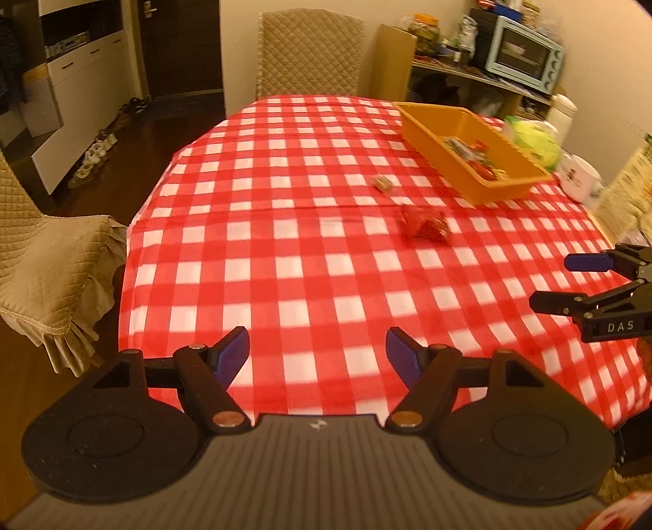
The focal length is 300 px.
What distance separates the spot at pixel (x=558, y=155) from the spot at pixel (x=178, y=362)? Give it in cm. about 76 cm
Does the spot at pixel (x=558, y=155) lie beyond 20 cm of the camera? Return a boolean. true
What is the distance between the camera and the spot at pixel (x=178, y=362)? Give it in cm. about 9 cm
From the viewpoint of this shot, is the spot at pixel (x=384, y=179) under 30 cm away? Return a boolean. false
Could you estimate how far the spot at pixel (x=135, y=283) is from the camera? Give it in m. about 0.30 m
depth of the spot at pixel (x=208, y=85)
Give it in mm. about 2580 mm
